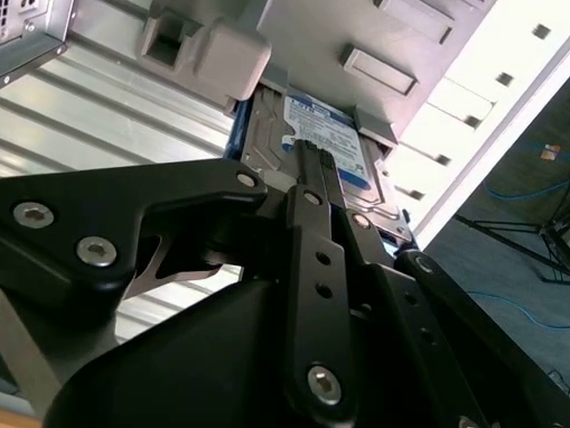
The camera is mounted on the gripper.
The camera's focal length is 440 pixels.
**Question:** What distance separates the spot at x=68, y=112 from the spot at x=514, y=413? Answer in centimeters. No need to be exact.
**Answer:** 38 centimetres.

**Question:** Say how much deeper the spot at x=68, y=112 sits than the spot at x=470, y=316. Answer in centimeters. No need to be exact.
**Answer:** 26 centimetres.

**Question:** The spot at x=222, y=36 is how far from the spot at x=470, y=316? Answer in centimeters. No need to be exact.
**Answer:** 15 centimetres.

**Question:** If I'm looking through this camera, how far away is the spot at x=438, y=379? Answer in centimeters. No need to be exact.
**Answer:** 8 centimetres.

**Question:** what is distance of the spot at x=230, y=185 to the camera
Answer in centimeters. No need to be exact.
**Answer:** 11 centimetres.

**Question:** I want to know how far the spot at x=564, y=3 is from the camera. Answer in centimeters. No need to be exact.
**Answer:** 31 centimetres.

